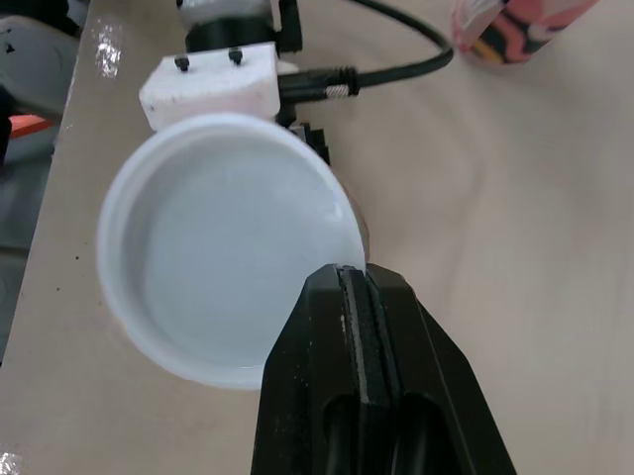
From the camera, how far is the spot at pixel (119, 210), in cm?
Around 9.3 cm.

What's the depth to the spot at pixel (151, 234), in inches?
Somewhere near 3.9 in.

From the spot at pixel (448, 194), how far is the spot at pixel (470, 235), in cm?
roughly 3.0 cm

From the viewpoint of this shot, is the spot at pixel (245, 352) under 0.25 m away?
Yep.

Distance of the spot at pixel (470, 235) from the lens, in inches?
Approximately 10.0 in.

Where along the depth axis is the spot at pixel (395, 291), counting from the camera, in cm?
The camera is 7.4 cm from the spot at pixel (395, 291).

